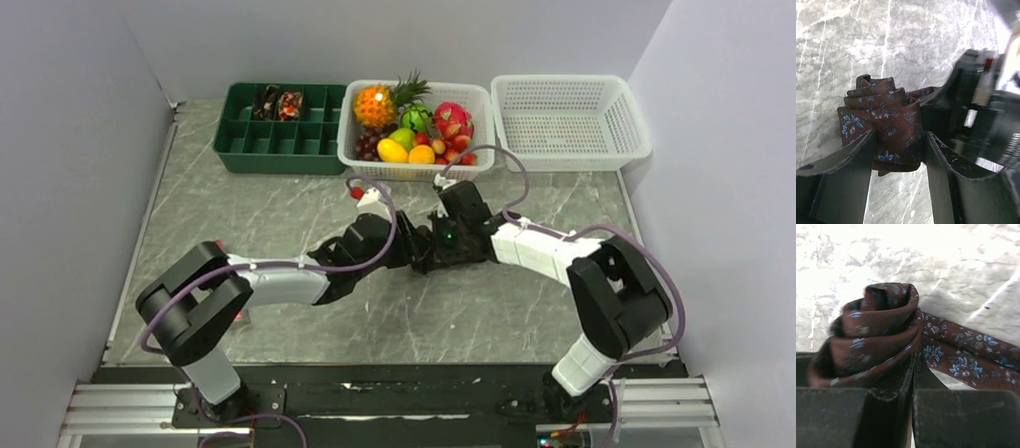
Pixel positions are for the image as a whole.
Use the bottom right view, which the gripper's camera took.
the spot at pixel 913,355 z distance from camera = 13.3 centimeters
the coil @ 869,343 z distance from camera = 8.7 centimeters
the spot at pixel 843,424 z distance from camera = 3.2 centimeters
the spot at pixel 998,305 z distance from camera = 13.9 centimeters
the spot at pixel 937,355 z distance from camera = 15.8 centimeters
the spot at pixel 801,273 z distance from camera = 20.0 centimeters
